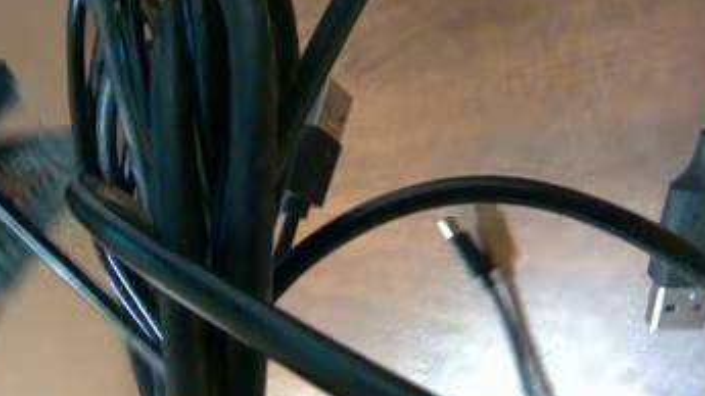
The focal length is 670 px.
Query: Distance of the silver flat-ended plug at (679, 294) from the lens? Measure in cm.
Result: The depth is 18.1 centimetres.
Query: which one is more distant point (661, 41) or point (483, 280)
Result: It's point (483, 280).
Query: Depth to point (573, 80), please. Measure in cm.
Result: The camera is 20.1 centimetres from point (573, 80).
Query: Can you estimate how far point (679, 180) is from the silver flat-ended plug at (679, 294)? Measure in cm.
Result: It comes to 2.9 centimetres.
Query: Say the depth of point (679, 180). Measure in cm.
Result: It's about 17.5 centimetres away.
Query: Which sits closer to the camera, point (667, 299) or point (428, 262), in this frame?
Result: Point (667, 299).
